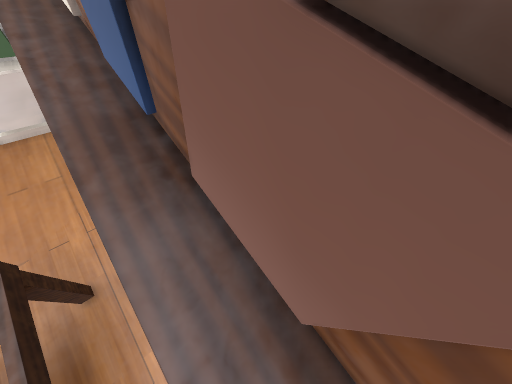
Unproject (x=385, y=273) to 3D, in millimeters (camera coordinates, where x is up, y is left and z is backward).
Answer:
(-44, -70, -106)

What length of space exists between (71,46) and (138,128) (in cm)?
36.0

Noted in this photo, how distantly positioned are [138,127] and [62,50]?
13.58 inches

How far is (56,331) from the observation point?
1.220 meters

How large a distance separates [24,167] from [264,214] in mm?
2556

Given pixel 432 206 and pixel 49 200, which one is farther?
pixel 49 200

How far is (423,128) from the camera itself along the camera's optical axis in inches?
2.56

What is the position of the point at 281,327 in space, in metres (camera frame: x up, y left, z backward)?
(-0.191, -0.036, -0.276)

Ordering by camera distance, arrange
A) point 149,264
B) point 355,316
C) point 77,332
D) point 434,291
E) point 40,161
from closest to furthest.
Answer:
1. point 434,291
2. point 355,316
3. point 149,264
4. point 77,332
5. point 40,161

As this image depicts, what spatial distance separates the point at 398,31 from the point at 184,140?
0.330 meters

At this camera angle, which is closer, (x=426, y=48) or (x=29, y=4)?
(x=426, y=48)

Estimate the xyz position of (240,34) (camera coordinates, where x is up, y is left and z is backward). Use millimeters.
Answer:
(86, 8, -107)

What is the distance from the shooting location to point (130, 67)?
12.75 inches

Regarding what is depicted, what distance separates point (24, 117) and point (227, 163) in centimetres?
275.4

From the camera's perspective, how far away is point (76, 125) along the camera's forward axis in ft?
1.283

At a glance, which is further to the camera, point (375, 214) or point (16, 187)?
point (16, 187)

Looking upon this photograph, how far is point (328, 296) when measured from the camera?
167 millimetres

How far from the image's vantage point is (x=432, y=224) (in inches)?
3.01

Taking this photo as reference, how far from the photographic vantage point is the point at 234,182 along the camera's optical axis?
0.210 meters

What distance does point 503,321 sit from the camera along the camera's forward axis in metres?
0.073

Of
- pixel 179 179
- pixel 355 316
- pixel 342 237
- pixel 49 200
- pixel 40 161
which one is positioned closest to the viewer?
pixel 342 237

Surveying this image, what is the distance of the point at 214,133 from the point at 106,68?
524 millimetres

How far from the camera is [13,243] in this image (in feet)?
4.646
